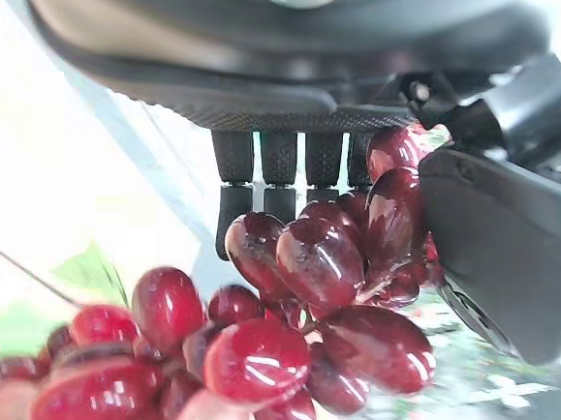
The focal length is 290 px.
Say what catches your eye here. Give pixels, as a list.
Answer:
- red grapes [292,307]

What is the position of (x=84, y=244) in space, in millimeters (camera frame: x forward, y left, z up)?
(346, 224, -40)

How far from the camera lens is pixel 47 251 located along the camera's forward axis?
0.313 metres

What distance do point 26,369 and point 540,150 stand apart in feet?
0.434

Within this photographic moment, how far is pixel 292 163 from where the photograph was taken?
11.7cm

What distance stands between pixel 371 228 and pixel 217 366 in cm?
4.3

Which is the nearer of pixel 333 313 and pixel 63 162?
pixel 333 313

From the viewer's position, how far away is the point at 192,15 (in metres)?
0.039

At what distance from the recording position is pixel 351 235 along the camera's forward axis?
0.063m

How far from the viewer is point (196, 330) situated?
0.065m

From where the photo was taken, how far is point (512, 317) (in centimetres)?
6.9

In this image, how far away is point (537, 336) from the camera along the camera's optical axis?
6.5cm

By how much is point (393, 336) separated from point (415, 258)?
0.018 m

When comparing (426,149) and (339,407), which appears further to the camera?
(426,149)

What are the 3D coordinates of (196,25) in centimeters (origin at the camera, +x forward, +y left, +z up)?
(4.1, 1.1, 2.5)

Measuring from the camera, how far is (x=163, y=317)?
0.063 meters

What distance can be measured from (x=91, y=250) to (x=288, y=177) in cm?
32.3
